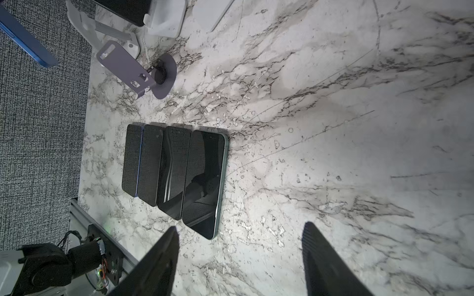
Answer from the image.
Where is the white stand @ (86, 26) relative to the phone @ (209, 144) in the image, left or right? Left
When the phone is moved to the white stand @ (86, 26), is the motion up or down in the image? Up
